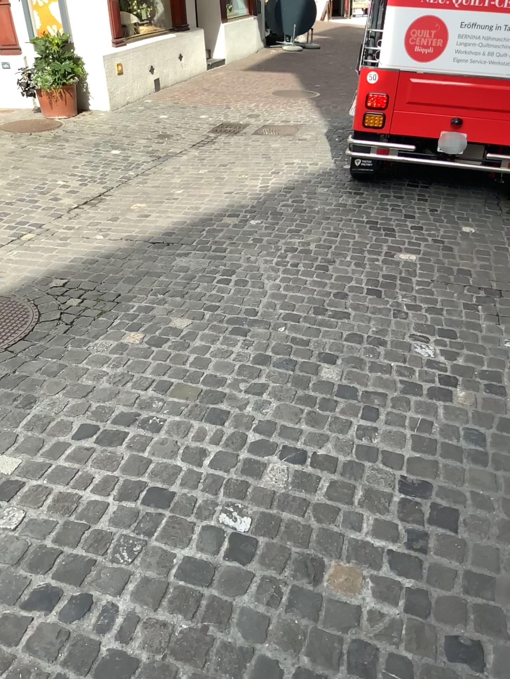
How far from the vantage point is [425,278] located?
3361mm

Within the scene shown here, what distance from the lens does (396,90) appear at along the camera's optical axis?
4.05 m

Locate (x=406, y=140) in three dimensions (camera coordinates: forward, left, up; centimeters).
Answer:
(417, -113, 142)

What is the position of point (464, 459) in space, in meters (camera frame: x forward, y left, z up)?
(2.06, -0.77, -0.46)

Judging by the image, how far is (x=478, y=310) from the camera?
303cm

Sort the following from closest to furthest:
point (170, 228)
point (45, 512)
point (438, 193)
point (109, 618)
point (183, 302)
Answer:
point (109, 618), point (45, 512), point (183, 302), point (170, 228), point (438, 193)

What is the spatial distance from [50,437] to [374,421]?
4.11ft

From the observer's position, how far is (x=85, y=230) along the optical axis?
4102 mm

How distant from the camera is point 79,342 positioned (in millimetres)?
2742

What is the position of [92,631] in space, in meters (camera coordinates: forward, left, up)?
(1.49, 0.42, -0.79)

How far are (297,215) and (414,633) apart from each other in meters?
3.24

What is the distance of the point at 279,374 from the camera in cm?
248

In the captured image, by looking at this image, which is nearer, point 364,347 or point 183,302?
point 364,347

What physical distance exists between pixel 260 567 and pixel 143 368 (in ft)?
3.74

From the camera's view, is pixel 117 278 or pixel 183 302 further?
pixel 117 278

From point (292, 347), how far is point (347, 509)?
97 cm

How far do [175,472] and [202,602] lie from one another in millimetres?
507

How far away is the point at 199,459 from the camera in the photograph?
204 cm

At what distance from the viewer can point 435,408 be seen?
2.31 metres

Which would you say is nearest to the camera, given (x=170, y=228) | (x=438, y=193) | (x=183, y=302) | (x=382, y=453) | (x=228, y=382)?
(x=382, y=453)

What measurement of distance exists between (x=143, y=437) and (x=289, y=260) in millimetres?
1770

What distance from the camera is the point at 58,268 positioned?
356 centimetres
